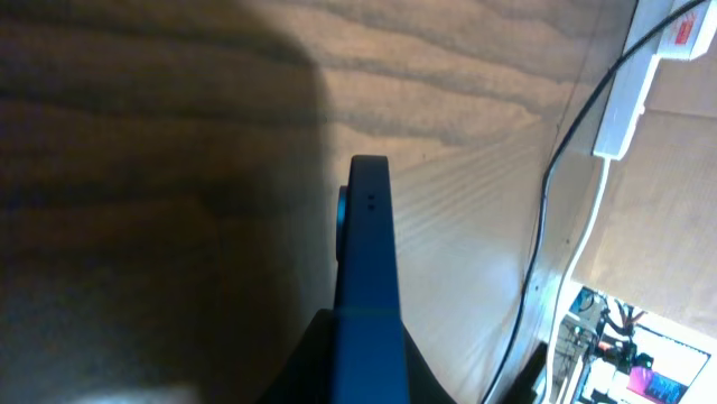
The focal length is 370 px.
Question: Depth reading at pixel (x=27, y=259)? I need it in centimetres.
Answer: 5.4 cm

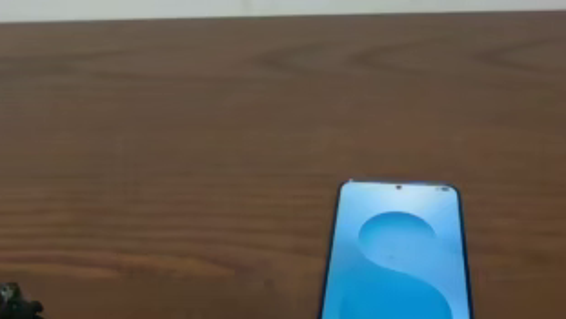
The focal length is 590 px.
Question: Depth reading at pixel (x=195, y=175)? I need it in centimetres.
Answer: 40.2 cm

